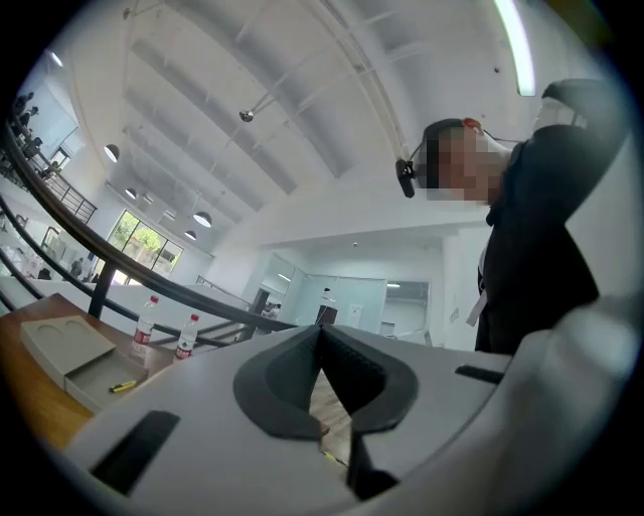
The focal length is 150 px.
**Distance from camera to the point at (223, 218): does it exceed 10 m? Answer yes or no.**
no

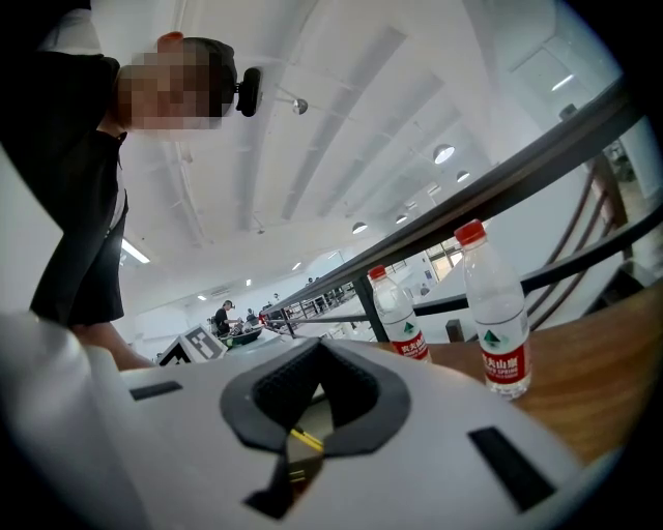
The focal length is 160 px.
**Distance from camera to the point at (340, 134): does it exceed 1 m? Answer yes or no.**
yes

